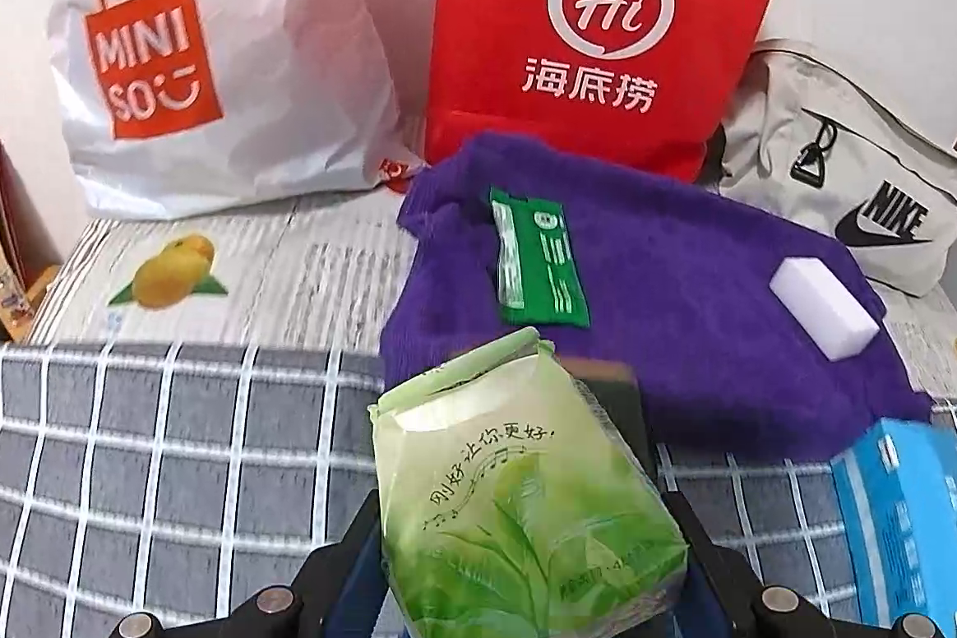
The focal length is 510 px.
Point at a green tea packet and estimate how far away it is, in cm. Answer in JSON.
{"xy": [532, 540], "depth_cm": 9.0}
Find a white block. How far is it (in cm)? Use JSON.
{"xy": [833, 317], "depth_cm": 30.8}
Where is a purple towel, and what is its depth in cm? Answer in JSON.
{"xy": [673, 261], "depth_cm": 34.7}
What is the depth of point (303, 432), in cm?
21.1
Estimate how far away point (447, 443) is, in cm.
10.8
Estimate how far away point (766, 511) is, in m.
0.246
